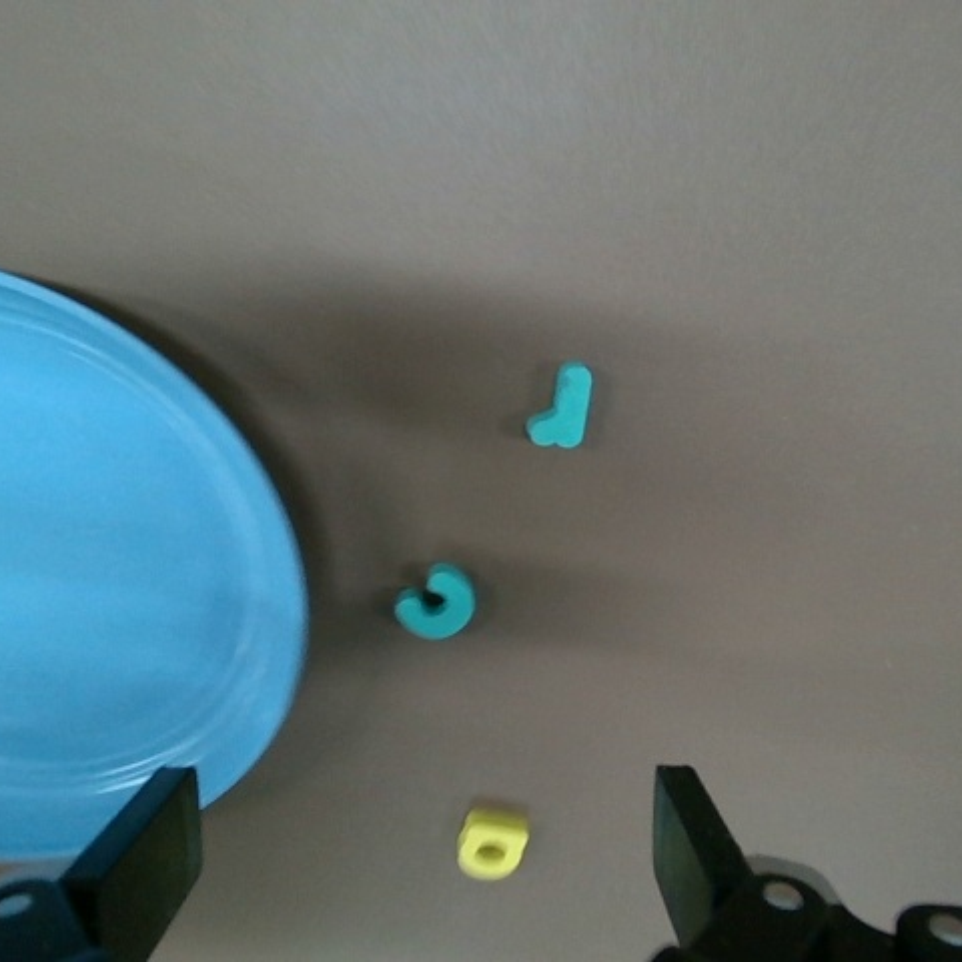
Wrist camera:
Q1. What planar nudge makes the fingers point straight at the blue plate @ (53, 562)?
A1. 12.3 centimetres to the left, 3.2 centimetres up

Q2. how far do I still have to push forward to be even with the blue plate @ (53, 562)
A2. 8.2 centimetres

